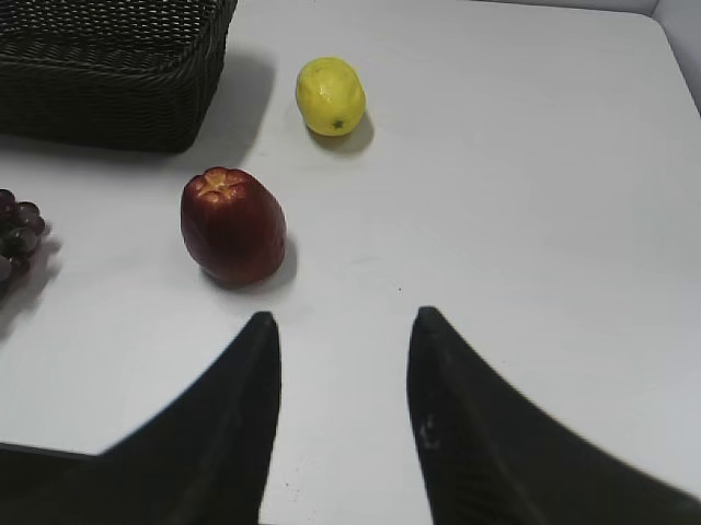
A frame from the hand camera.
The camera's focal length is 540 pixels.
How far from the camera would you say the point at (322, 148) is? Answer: Approximately 437 mm.
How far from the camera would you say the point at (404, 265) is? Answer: Approximately 362 mm.
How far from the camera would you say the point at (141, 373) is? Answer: Approximately 333 mm.
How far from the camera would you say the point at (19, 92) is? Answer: Approximately 399 mm.
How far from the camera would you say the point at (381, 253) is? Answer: Approximately 370 mm.
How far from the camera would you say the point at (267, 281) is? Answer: Approximately 363 mm.
